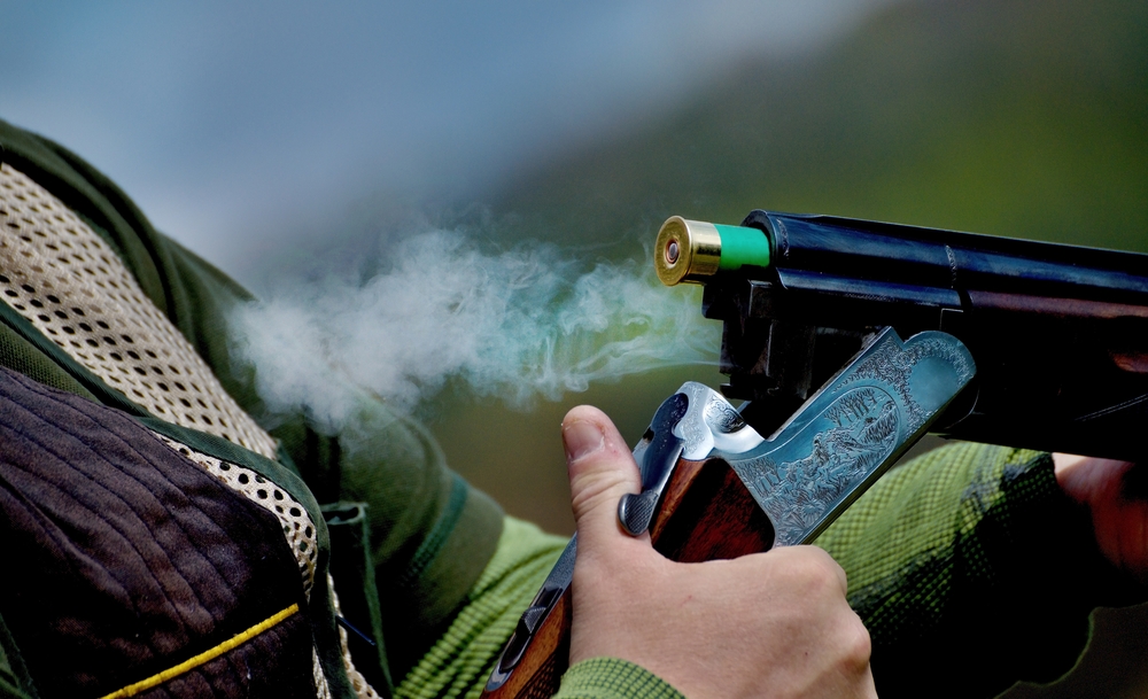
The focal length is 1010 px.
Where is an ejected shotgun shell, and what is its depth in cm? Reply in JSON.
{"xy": [705, 250], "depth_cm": 33.8}
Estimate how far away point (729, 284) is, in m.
0.353
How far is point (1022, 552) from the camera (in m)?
0.459
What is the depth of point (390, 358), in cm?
47.5
